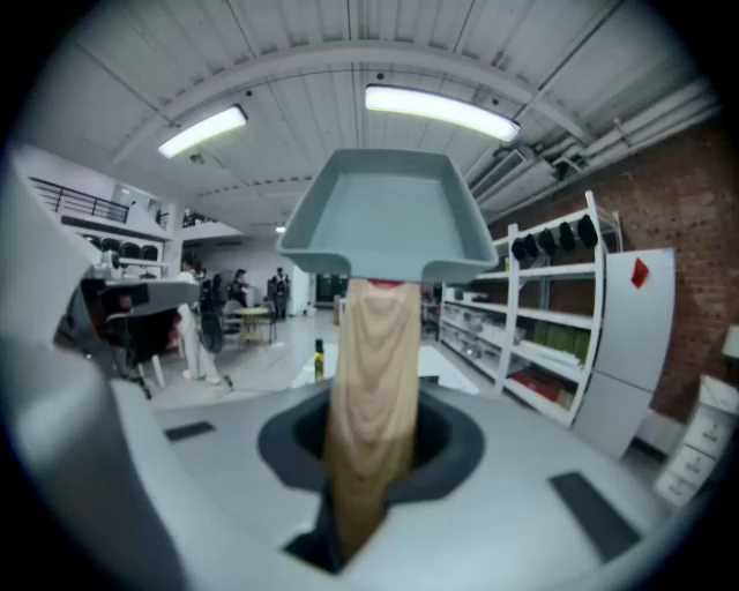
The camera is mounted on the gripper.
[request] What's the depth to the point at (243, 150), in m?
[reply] 1.570 meters.
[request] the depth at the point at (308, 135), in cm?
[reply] 153.8 centimeters.
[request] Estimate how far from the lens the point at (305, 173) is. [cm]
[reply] 230.3 centimeters.
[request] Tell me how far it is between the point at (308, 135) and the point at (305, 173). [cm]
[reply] 82.8 centimeters.
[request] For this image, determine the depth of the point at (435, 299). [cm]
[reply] 512.8 centimeters.
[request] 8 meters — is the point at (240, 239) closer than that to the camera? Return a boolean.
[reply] True
